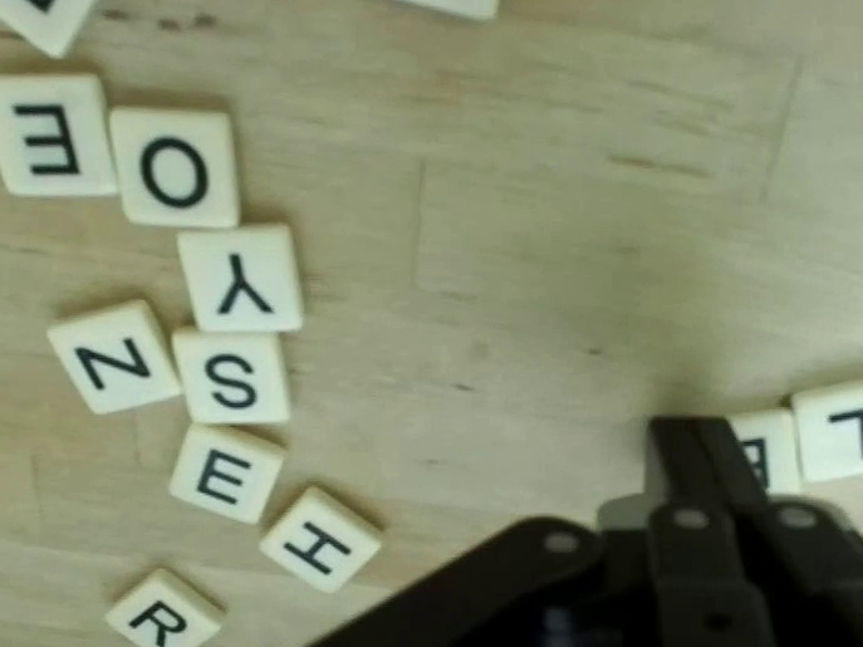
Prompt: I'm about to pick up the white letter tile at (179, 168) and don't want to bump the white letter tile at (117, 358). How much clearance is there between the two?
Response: 1.6 cm.

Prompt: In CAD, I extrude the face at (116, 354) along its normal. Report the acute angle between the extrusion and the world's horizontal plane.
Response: 89 degrees.

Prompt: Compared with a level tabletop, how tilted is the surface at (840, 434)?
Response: 3 degrees.

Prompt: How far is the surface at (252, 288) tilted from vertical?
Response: 89 degrees.

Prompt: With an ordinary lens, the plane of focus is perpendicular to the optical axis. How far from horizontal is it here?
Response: 27 degrees.

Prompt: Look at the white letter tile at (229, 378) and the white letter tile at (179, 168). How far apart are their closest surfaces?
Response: 2.0 cm.

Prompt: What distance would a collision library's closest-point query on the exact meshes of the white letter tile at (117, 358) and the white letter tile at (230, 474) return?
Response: 0.8 cm.

